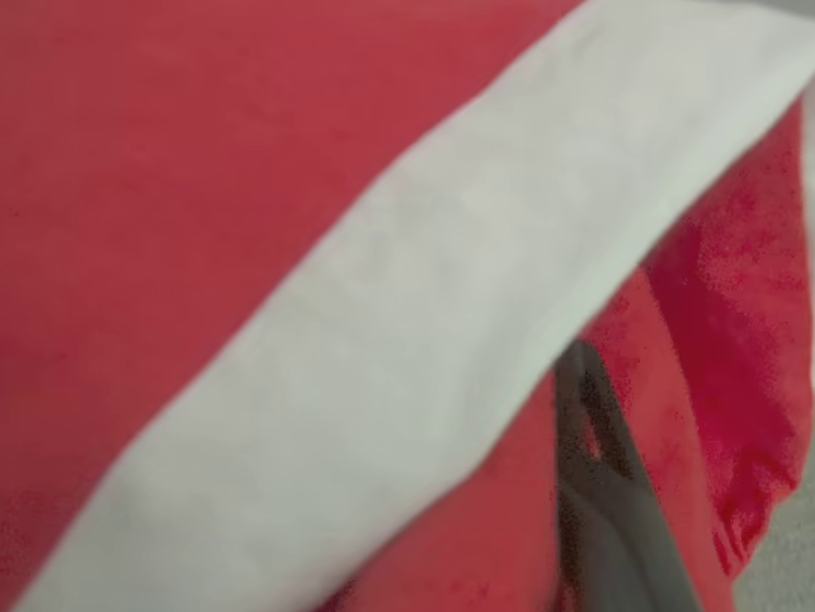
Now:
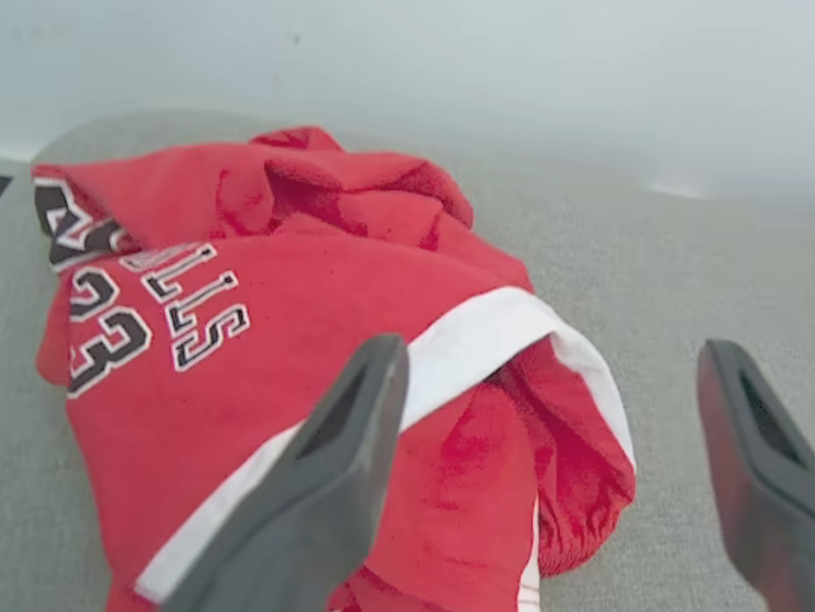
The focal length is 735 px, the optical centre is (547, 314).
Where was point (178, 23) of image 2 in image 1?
out of view
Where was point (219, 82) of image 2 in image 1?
out of view
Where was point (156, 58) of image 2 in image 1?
out of view
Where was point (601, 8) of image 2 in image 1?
out of view
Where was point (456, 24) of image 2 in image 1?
out of view
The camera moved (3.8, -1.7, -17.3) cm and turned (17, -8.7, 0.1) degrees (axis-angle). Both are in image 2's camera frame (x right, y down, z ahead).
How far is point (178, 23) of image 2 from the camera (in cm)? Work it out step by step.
Match in image 1: out of view, so can't triangulate
Depth ≈ 56.0 cm
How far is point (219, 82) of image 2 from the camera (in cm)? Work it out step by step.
Match in image 1: out of view, so can't triangulate
Depth ≈ 59.6 cm
